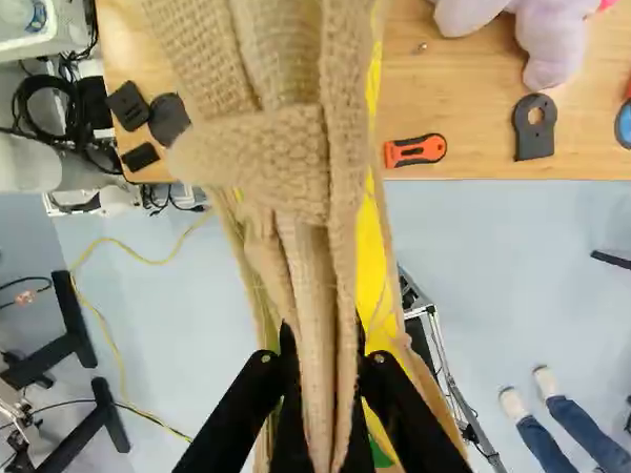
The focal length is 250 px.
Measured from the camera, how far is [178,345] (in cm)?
136.8

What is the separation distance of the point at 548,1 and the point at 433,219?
0.927 m

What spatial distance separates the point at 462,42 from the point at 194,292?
4.503 ft

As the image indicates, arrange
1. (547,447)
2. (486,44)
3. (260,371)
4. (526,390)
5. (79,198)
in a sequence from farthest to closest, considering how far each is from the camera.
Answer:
(526,390), (547,447), (79,198), (486,44), (260,371)

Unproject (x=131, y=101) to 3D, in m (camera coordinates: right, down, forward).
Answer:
(-0.313, -0.230, 0.442)

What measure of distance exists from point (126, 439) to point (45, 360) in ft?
2.639

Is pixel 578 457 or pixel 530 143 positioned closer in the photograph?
pixel 530 143

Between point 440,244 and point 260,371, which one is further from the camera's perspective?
point 440,244

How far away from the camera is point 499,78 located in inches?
16.71

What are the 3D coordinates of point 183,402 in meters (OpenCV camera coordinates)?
(-0.791, 0.994, 1.454)

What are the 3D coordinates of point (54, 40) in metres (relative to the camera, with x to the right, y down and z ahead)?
(-0.455, -0.342, 0.438)

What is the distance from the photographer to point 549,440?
3.846 feet

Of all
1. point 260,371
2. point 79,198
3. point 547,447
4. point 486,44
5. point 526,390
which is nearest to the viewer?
point 260,371

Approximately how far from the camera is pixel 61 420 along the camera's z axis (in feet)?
4.915

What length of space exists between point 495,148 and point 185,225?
1.213m

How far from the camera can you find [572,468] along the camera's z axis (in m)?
1.028

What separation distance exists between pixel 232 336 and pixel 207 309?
202 millimetres

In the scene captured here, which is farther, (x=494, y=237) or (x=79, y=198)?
(x=494, y=237)

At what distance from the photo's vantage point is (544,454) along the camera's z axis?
1124 mm

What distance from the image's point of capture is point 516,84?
42.5 centimetres

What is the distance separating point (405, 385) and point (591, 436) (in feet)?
5.902

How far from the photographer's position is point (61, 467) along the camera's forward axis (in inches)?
43.99

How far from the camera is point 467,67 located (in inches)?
16.66
